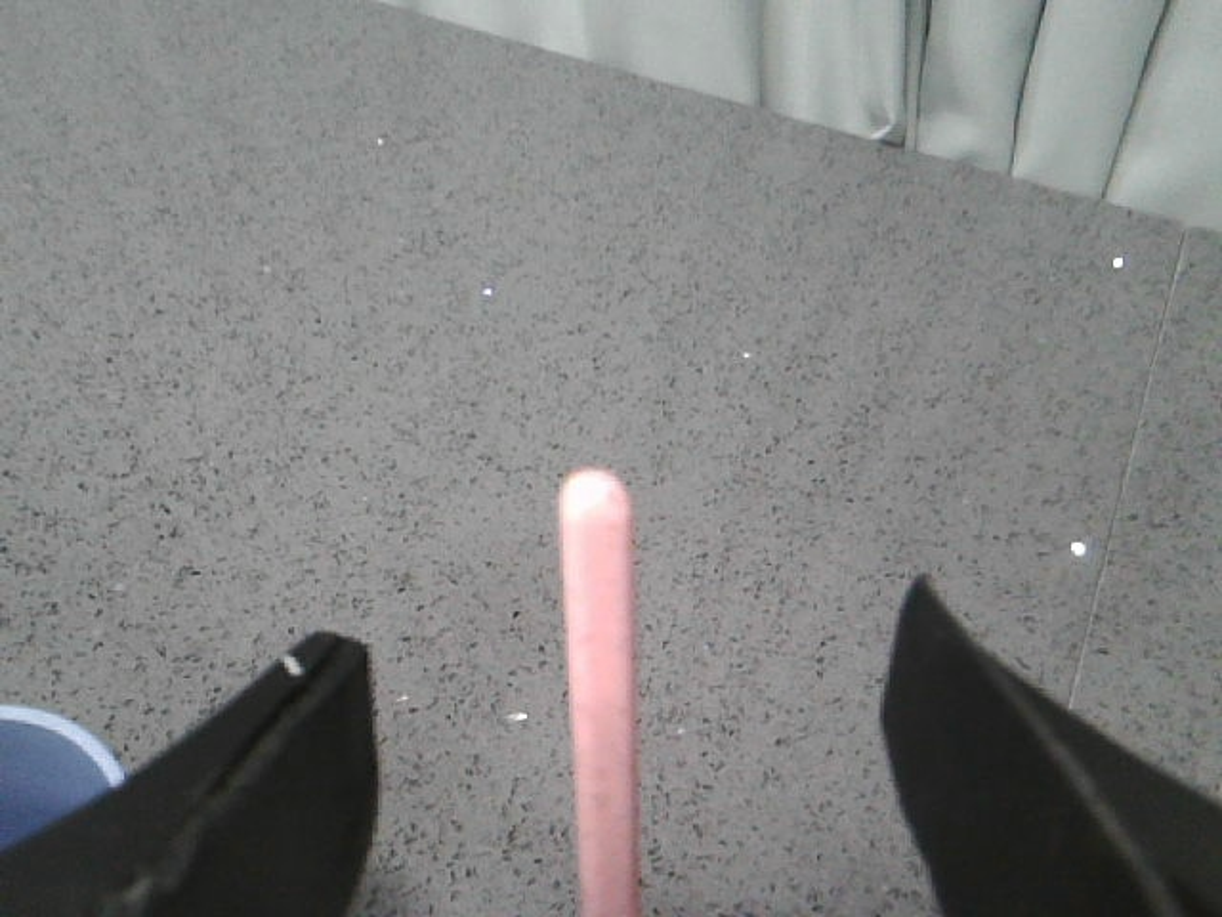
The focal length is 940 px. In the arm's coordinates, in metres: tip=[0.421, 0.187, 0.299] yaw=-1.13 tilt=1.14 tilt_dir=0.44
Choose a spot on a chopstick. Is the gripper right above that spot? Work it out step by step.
Chopstick: pixel (594, 667)
Going straight down, the gripper lands at: (629, 694)
Gap right in the image ≈ -0.004 m
Gap up in the image ≈ -0.005 m, ignoring height (the point only appears above the landing spot because of the viewpoint)
Image right, in the arm's axes = (cos(yaw), sin(yaw)) = (cos(-1.13), sin(-1.13)) = (0.427, -0.904)
Image up, in the arm's axes = (-sin(yaw), cos(yaw)) = (0.904, 0.427)
Move = gap right · image right + gap up · image up = -0.004 · (0.427, -0.904) + (-0.005) · (0.904, 0.427) = (-0.006, 0.001) m
Goal = tip + move = (0.421, 0.187) + (-0.006, 0.001) = (0.415, 0.188) m
Distance to move = √((-0.006)² + 0.001²) = 0.006 m
Lined up (within 0.02 m)? 0.006 < 0.02, so yes
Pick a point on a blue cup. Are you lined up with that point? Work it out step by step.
Blue cup: pixel (42, 768)
Going straight down, the gripper lands at: (629, 694)
Gap right in the image ≈ -0.119 m
Gap up in the image ≈ 0.029 m, ignoring height (the point only appears below the landing spot because of the viewpoint)
Image right, in the arm's axes = (cos(yaw), sin(yaw)) = (cos(-1.13), sin(-1.13)) = (0.427, -0.904)
Image up, in the arm's axes = (-sin(yaw), cos(yaw)) = (0.904, 0.427)
Move = gap right · image right + gap up · image up = -0.119 · (0.427, -0.904) + 0.029 · (0.904, 0.427) = (-0.025, 0.120) m
Goal = tip + move = (0.421, 0.187) + (-0.025, 0.120) = (0.396, 0.307) m
Distance to move = √((-0.025)² + 0.120²) = 0.123 m
Lined up (within 0.02 m)? 0.123 ≥ 0.02, so no
